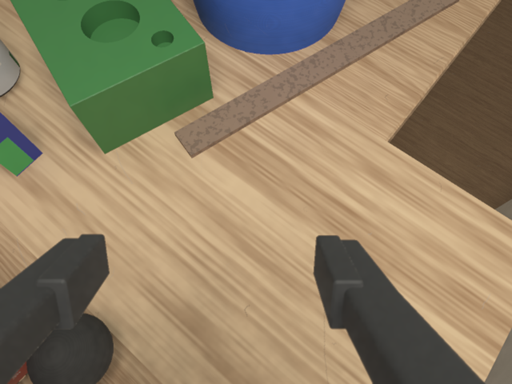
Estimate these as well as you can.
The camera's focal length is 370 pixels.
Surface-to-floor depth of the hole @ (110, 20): 16 mm
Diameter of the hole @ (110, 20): 40 mm
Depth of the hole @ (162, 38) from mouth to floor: 10 mm
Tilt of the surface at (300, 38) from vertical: 8°
